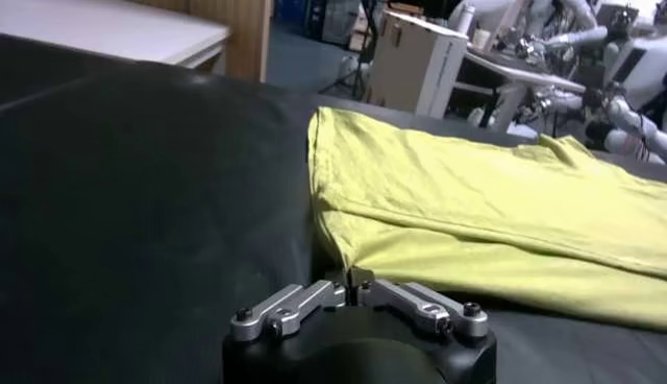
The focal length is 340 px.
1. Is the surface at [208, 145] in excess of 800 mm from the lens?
No.
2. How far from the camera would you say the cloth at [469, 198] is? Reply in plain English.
That's 362 mm.
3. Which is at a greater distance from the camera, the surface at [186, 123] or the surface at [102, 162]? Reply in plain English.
The surface at [186, 123] is deeper.
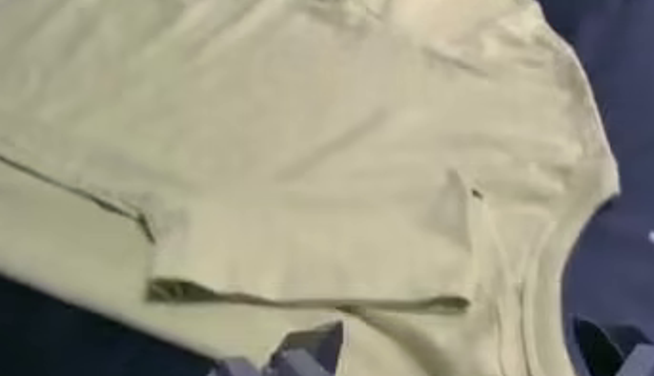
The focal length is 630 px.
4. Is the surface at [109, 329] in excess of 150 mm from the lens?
Yes.
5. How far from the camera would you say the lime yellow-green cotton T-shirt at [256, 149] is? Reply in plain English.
That's 433 mm.
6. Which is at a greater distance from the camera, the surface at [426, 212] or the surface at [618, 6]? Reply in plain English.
The surface at [618, 6] is deeper.
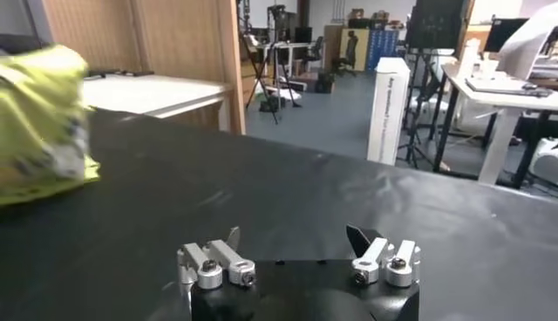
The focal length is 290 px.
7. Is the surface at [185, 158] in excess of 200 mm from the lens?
Yes.
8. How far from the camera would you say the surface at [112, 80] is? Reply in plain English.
That's 1358 mm.
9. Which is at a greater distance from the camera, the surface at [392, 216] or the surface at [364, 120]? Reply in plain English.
The surface at [364, 120] is deeper.
